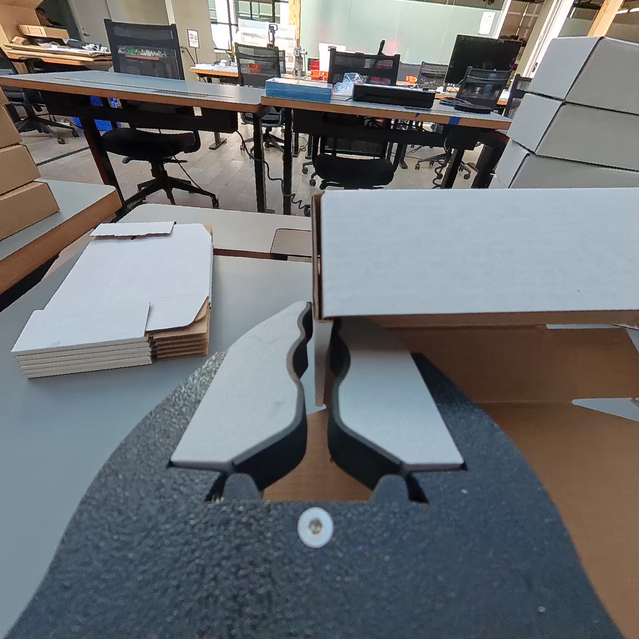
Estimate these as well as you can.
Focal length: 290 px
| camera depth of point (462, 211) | 3 inches. |
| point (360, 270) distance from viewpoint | 3 inches. |
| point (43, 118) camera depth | 140 inches. |
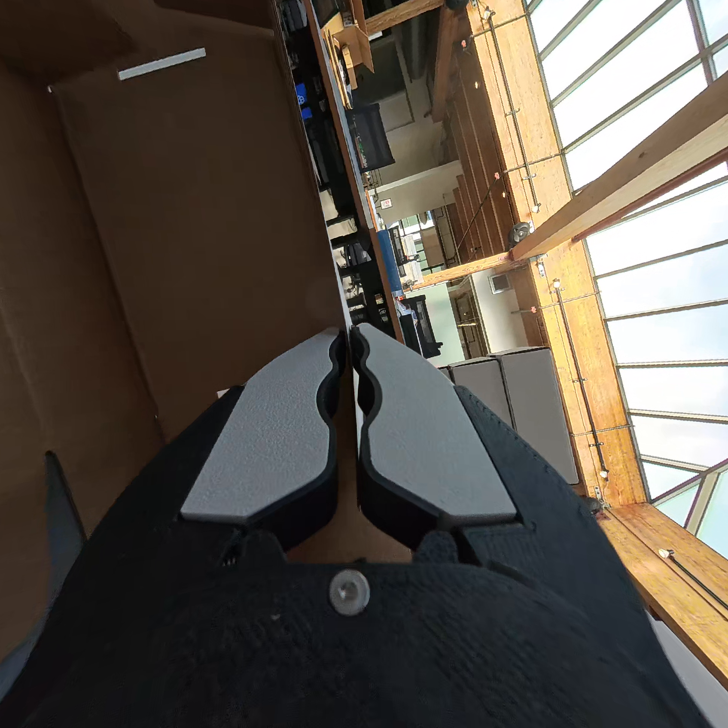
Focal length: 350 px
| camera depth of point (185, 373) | 6 inches. |
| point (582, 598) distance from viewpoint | 2 inches. |
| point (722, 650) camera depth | 145 inches. |
